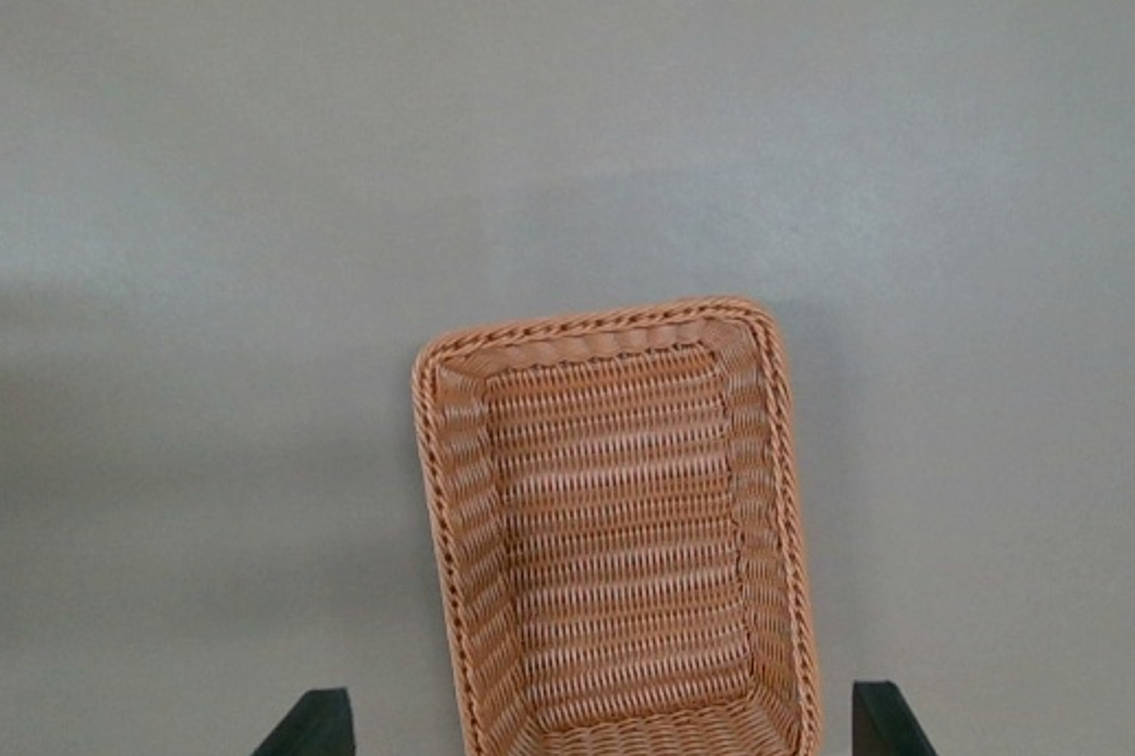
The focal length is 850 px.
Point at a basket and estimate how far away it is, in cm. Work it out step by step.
Pixel: (608, 452)
Endpoints: (444, 581), (800, 534)
Apparent span = sqrt((800 - 444)^2 + (581 - 534)^2) = 359 px
Actual span: about 24.1 cm
Depth = focal length * actual span / apparent span = 850 * 24.1 / 359 = 57.1 cm
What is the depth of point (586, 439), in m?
0.62
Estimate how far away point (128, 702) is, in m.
0.64
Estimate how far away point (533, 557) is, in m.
0.62
